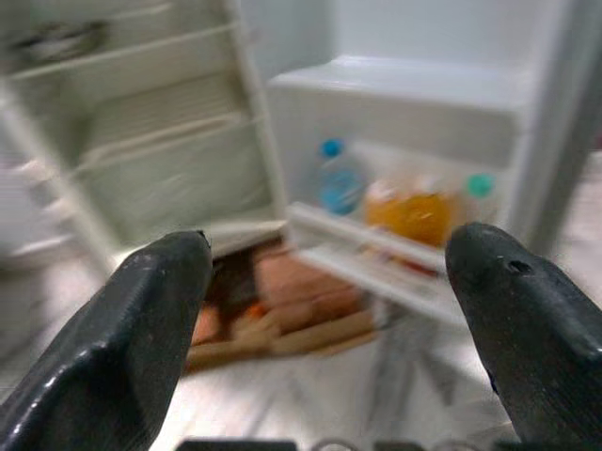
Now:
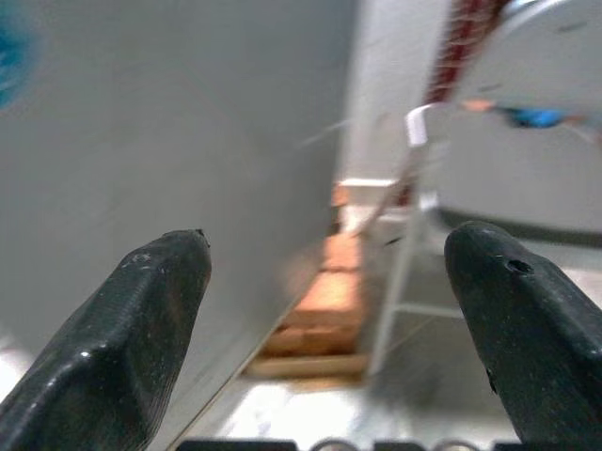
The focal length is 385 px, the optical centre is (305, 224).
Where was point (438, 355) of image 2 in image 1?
hidden
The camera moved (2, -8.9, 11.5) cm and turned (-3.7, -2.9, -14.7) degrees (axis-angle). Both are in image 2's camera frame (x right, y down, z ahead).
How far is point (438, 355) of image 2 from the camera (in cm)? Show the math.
Match in image 1: hidden, so can't triangulate
Estimated depth ~ 85.4 cm
